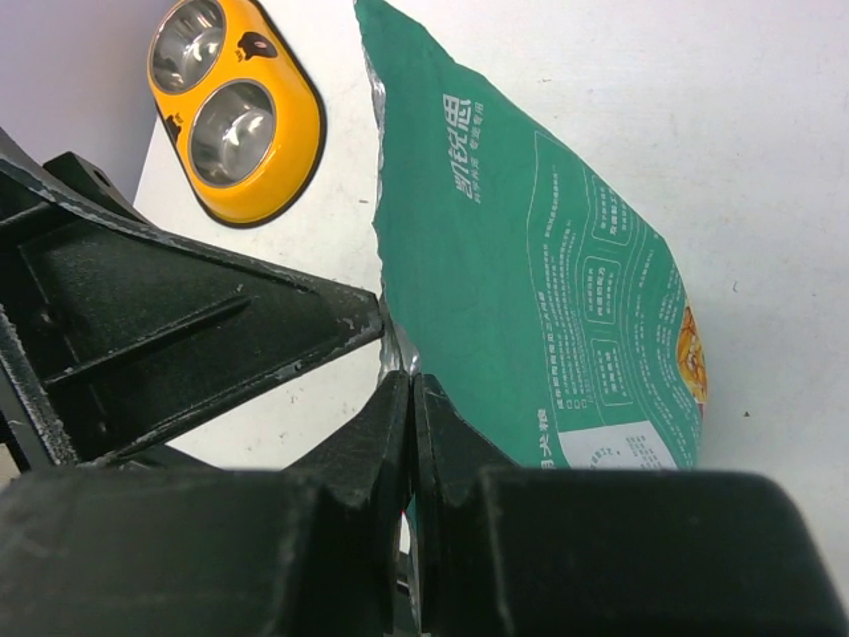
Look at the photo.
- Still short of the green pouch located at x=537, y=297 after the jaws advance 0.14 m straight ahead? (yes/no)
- no
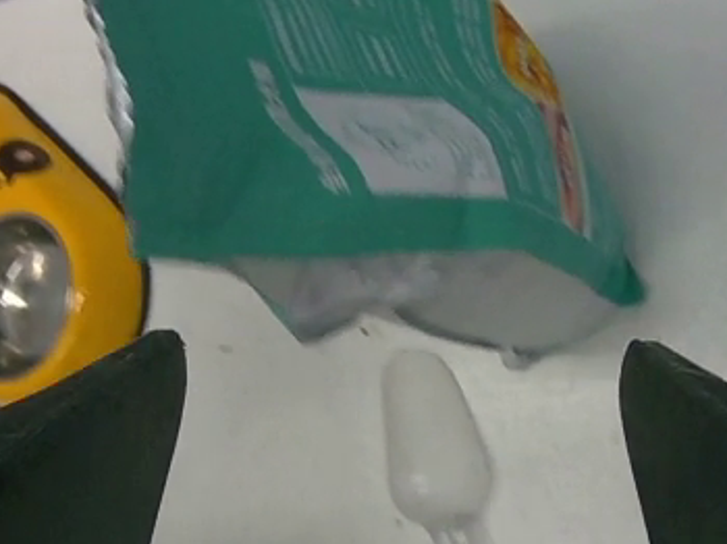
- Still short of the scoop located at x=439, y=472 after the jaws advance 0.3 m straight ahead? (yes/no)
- no
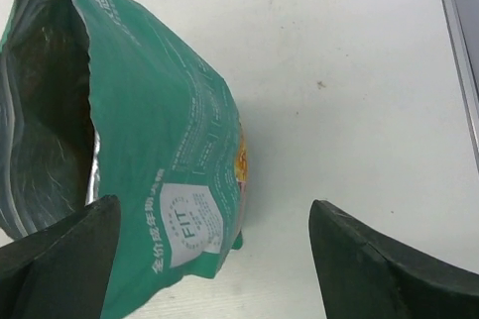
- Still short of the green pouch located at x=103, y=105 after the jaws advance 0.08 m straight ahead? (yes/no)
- no
